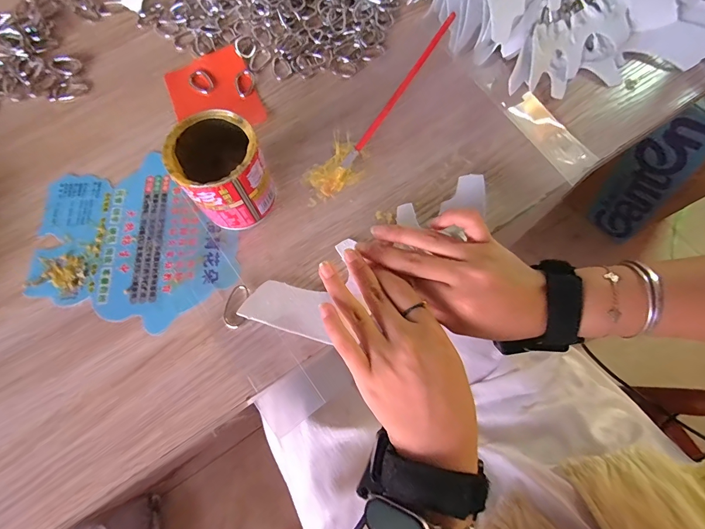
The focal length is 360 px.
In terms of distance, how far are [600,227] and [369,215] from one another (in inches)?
38.12

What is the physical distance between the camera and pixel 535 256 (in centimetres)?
103.5

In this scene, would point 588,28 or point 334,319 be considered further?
point 588,28

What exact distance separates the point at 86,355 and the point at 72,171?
0.566 ft

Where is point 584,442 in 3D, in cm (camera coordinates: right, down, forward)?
(23.7, 18.2, 37.0)

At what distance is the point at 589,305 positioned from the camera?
0.883 feet

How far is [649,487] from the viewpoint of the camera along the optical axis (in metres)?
0.32

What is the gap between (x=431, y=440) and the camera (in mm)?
216

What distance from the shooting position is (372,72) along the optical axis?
14.17 inches

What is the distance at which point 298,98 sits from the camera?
35.5cm

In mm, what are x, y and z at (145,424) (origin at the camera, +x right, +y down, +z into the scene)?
(-145, 112, 253)

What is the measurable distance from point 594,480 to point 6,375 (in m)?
0.49

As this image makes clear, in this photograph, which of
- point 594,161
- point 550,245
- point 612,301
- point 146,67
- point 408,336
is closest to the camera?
point 408,336

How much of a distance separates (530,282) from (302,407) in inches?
11.04

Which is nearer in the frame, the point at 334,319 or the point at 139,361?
the point at 334,319

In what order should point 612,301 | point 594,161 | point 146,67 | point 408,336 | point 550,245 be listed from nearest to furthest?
point 408,336 → point 612,301 → point 594,161 → point 146,67 → point 550,245

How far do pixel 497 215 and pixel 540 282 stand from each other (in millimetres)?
70

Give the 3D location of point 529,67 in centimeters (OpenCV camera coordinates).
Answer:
(15.5, -17.2, 31.7)

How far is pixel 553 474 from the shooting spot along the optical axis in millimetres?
345

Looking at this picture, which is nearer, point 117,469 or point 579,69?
point 117,469

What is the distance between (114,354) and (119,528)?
797mm

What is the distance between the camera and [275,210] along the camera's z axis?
31.3cm

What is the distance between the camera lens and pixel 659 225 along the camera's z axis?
3.092 ft
